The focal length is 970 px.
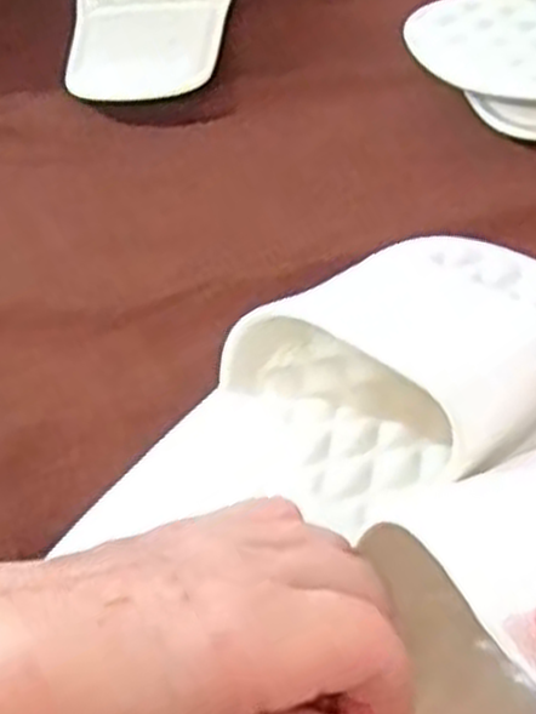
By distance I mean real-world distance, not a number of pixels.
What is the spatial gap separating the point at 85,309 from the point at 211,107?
145 mm

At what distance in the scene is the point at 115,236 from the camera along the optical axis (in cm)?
42.3

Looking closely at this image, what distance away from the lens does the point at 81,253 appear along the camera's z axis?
0.418 m

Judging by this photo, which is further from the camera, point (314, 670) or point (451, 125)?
point (451, 125)

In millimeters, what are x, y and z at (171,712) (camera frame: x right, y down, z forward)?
(-21, 76, 218)

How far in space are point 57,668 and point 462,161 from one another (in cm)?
31.2

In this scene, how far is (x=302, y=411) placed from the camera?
338 mm

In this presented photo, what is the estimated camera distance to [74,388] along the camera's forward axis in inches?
14.66

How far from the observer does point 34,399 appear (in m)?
0.371

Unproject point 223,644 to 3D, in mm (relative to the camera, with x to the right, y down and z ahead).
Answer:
(-10, 62, 217)

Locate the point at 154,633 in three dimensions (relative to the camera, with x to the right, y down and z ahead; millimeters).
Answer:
(-25, 61, 220)

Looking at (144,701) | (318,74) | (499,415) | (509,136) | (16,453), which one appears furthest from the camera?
(318,74)

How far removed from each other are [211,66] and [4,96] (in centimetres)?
11.3

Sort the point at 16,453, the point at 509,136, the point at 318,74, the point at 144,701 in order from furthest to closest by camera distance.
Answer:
the point at 318,74 > the point at 509,136 > the point at 16,453 > the point at 144,701

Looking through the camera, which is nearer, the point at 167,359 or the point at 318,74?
the point at 167,359

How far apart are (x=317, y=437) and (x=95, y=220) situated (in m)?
0.164

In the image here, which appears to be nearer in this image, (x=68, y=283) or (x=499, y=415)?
(x=499, y=415)

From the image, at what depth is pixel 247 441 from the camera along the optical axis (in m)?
0.331

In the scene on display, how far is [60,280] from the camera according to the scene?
408 millimetres

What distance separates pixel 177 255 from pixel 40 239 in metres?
0.068

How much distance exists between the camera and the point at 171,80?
0.482 meters

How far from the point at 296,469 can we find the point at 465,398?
0.201 feet

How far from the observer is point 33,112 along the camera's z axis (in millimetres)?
490
